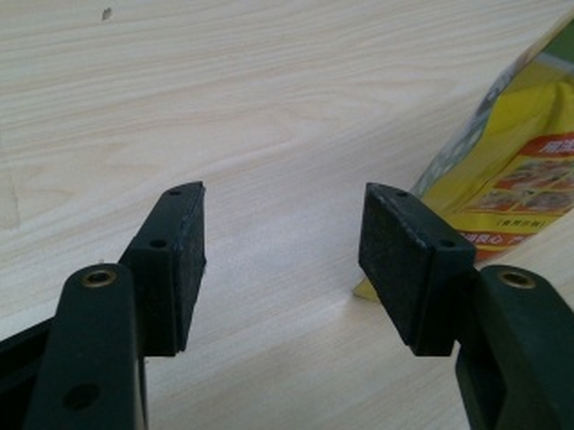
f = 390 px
If I'm looking through this camera, how far away is the spot at (81, 257)? Report lengths in inches. No need to be exact.
6 inches

At what distance from the camera does the pouch located at (542, 162) appear? Report lengths in inches. No need to be exact.
4 inches

Tell which is farther away: the spot at (316, 283) or the spot at (0, 68).
the spot at (0, 68)

Which has the larger depth value, the spot at (304, 328) or the spot at (345, 156)?
the spot at (345, 156)

Which sits closer to the camera, the spot at (375, 217) or the spot at (205, 396), in this frame?
the spot at (375, 217)

Give the 3D distance separating the pouch located at (542, 162) and the spot at (304, 328). Report lengths in inches. No need to be exact.
4 inches

